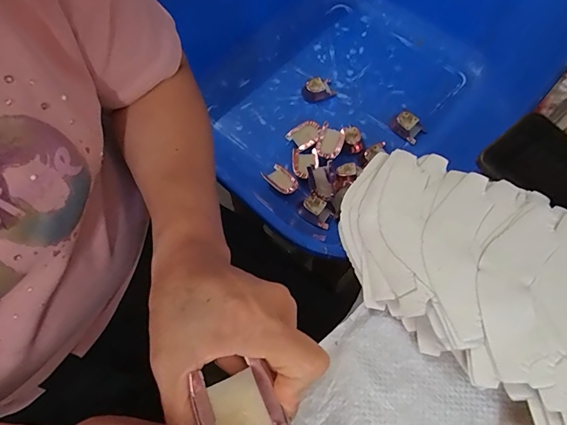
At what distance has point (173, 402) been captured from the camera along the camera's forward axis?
0.189 metres

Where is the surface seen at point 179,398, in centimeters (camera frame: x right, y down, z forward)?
(-5.1, 9.1, 18.9)

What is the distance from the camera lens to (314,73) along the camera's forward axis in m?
0.699

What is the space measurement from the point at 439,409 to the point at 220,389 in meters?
0.147

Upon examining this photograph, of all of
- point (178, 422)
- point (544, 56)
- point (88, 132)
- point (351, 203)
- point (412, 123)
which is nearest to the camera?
point (178, 422)

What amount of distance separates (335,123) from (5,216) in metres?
0.517

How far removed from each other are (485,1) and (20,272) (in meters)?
0.904

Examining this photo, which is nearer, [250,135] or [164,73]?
[164,73]

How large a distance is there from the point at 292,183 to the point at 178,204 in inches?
13.40

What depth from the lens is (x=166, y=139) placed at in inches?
10.74

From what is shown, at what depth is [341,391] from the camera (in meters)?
0.251

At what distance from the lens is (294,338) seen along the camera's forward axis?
17.9 cm

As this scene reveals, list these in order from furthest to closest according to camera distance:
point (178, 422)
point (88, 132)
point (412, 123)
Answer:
point (412, 123) > point (88, 132) > point (178, 422)

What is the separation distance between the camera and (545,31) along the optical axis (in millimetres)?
715

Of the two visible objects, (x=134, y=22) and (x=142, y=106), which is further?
(x=142, y=106)

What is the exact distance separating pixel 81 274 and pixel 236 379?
144 mm

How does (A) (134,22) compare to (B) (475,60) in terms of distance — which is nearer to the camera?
(A) (134,22)

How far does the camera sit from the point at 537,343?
229 millimetres

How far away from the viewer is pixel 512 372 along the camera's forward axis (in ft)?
0.748

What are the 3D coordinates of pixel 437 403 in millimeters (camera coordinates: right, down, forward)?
(99, 123, 250)

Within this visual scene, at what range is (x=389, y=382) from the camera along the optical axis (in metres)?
0.254

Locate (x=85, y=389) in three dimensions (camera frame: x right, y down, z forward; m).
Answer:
(-0.166, 0.148, 0.325)
